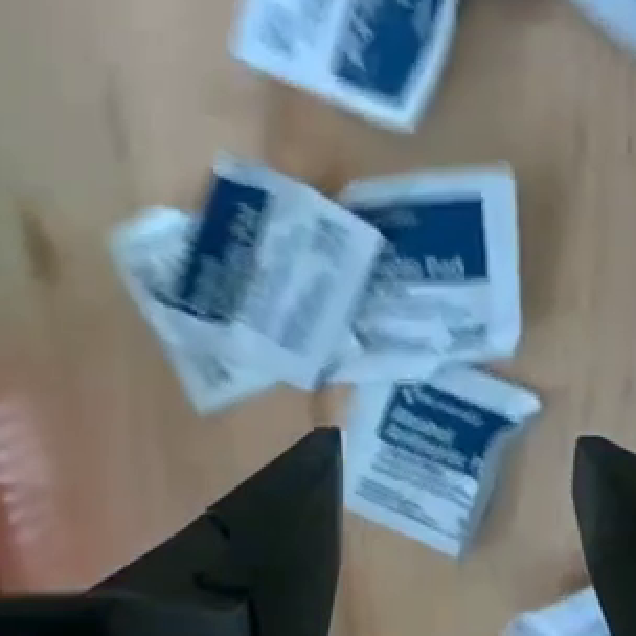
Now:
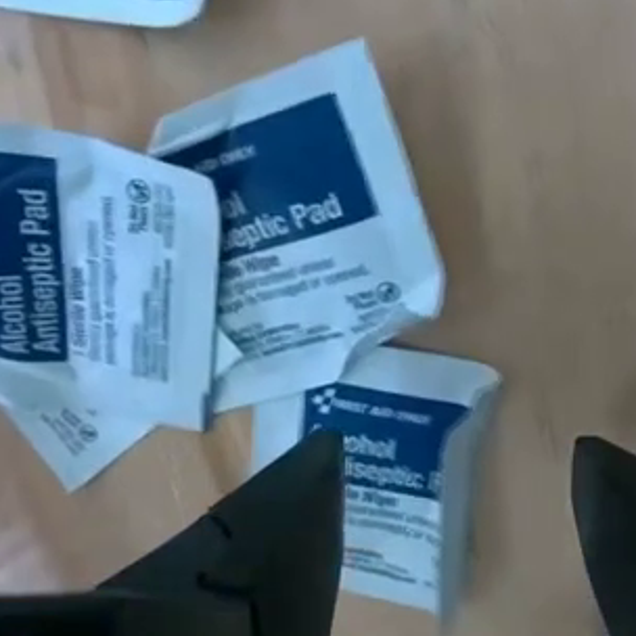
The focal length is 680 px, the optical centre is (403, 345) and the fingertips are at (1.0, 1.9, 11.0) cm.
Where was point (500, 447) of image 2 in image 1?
[526, 452]
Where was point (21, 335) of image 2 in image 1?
[204, 301]
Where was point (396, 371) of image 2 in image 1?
[468, 385]
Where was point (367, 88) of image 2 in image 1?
[505, 200]
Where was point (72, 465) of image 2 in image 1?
[205, 395]
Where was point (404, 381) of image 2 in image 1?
[472, 394]
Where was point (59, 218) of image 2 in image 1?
[260, 231]
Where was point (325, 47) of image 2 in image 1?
[484, 165]
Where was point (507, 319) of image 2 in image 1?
[556, 368]
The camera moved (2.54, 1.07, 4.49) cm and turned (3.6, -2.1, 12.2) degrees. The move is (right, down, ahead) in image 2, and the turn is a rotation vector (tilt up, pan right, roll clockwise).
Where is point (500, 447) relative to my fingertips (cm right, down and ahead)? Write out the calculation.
Match in image 1: (526, 452)
Lens distortion: small
With the camera's turn undone = (526, 452) rotated by (-3.6, 2.1, -12.2) degrees = (578, 465)
Parallax in x = 578 - 500 = 78 px
Pixels from centre = 578 - 403 = 175 px
Depth = (focal length * move right - pixels from centre * move ahead) / parallax = (680 * 2.54 - 175 * 4.49) / 78 = (1727.2 - 785.75) / 78 = 941.45 / 78 = 12.1 cm
Right of the camera = (x - centre x) * depth / focal length = (500 - 403) * 12.1 / 680 = 1.7 cm
Down from the camera = (y - centre y) * depth / focal length = (447 - 345) * 12.1 / 680 = 1.8 cm
From the fingertips = (right, down, depth) - fingertips = (1.7, 1.8, 12.1) - (1.0, 1.9, 11.0) = (0.7, -0.1, 1.1) cm
Would the fingertips close on that exact spot? maybe
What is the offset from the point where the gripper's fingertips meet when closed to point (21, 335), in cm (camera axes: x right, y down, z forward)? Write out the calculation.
Match in image 1: (204, 301)
Lens distortion: small
With the camera's turn undone = (204, 301) rotated by (-3.6, 2.1, -12.2) degrees = (230, 384)
Parallax in x = 230 - 21 = 209 px
Pixels from centre = 230 - 403 = -173 px
Depth = (focal length * move right - pixels from centre * move ahead) / parallax = (680 * 2.54 - (-173) * 4.49) / 209 = (1727.2 - (-776.77)) / 209 = 2503.97 / 209 = 12.0 cm
Right of the camera = (x - centre x) * depth / focal length = (21 - 403) * 12.0 / 680 = -6.7 cm
Down from the camera = (y - centre y) * depth / focal length = (335 - 345) * 12.0 / 680 = -0.2 cm
From the fingertips = (right, down, depth) - fingertips = (-6.7, -0.2, 12.0) - (1.0, 1.9, 11.0) = (-7.7, -2.1, 1.0) cm
Would the fingertips close on that exact spot? no
